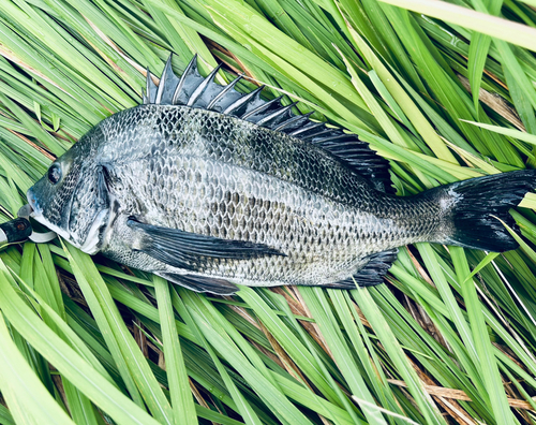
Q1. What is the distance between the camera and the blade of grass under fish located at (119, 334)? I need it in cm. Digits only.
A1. 37.5

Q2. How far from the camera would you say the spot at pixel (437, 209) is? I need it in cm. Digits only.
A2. 41.8

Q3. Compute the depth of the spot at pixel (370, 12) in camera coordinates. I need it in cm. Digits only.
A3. 40.1

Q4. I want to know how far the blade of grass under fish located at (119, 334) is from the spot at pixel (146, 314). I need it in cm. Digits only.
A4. 4.1

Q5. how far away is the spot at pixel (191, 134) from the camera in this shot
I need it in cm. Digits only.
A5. 39.3

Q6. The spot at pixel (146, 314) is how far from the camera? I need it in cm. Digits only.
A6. 41.5

